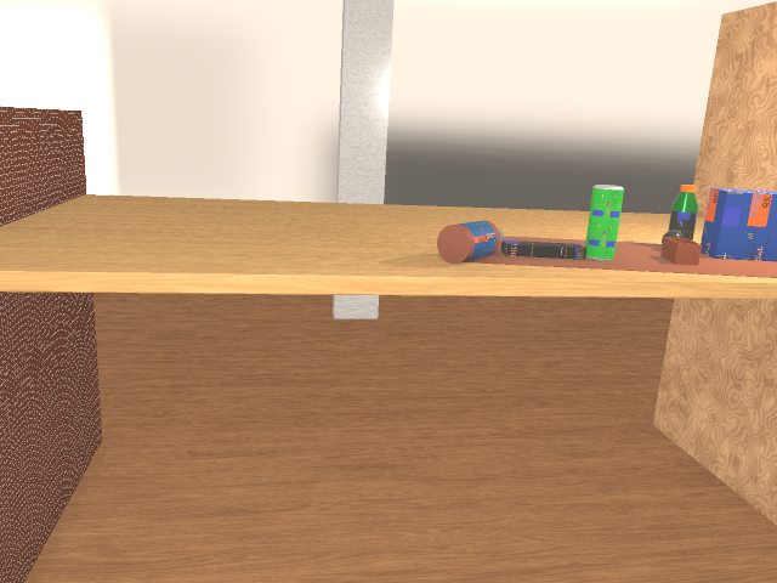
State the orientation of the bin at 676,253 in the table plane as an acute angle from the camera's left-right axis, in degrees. 86
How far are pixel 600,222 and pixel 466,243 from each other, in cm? 27.6
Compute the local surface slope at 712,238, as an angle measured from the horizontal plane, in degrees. 90
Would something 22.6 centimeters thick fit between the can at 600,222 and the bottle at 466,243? no
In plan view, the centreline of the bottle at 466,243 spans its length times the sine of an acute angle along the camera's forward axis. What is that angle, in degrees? 51
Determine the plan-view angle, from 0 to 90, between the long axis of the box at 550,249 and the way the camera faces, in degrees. 89
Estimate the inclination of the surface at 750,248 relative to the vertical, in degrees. 0
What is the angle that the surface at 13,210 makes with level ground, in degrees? 90
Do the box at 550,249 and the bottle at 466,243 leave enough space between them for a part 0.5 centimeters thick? yes
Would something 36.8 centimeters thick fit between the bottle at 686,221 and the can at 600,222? no
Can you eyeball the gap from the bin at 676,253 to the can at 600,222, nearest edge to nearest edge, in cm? 10.9
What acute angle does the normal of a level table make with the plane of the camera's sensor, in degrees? 14
